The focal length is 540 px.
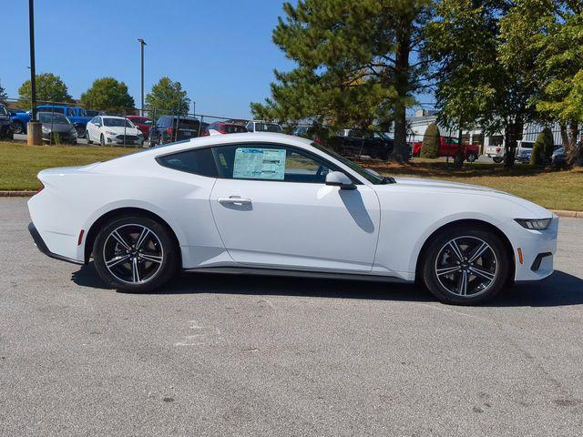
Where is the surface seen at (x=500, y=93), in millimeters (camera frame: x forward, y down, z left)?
(21953, -5052, -8432)

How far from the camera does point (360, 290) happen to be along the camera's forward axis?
211 inches

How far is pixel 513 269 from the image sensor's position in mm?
4820

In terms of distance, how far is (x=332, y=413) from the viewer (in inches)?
117

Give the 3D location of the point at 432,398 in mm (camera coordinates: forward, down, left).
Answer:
(3184, 1052, -823)

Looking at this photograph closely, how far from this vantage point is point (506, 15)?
21.4 m

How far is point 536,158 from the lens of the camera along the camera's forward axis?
32.3 m

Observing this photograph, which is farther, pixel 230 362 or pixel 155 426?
pixel 230 362

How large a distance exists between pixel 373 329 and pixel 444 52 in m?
20.2

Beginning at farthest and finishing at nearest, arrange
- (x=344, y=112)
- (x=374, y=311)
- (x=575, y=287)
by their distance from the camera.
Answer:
(x=344, y=112) → (x=575, y=287) → (x=374, y=311)

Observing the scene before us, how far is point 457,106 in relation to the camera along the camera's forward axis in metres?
21.5

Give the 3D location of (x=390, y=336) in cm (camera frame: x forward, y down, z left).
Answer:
(413, 89, -75)

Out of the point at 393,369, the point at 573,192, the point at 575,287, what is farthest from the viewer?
the point at 573,192

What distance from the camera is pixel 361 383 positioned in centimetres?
334

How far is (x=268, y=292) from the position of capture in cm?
521

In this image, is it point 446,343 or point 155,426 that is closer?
point 155,426

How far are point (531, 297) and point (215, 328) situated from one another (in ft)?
10.2

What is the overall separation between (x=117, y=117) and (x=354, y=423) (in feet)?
87.1

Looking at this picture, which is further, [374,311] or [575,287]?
[575,287]

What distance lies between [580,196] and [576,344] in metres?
12.9

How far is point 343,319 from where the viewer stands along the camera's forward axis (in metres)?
4.50

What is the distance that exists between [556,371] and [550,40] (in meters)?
18.8

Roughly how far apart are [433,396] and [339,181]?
209cm
